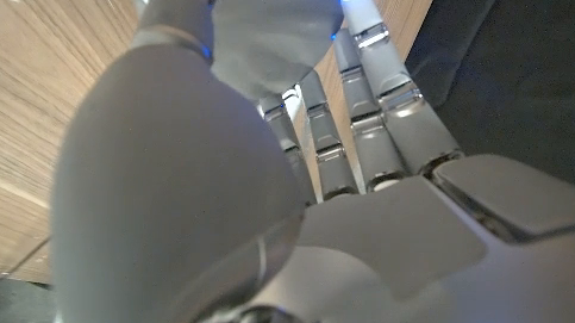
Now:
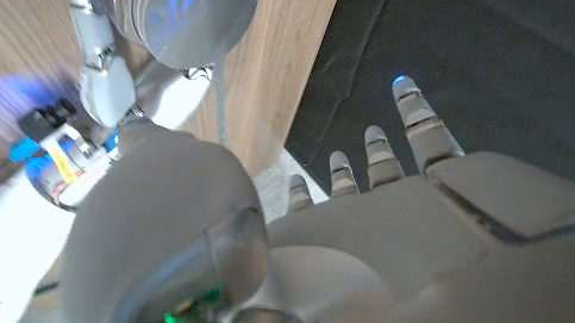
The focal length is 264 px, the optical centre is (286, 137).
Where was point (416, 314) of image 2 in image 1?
on the gripper
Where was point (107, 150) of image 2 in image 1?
hidden
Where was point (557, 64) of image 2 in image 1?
out of view
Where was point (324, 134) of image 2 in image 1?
hidden
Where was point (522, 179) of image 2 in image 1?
on the gripper
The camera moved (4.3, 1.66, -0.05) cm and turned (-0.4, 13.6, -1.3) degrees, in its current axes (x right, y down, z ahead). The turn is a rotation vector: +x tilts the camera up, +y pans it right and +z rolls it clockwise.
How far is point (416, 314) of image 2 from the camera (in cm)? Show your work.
In image 1: it moves with the camera, so can't triangulate
Depth ≈ 4.6 cm
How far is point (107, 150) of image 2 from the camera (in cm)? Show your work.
In image 1: hidden, so can't triangulate
Depth ≈ 23.8 cm
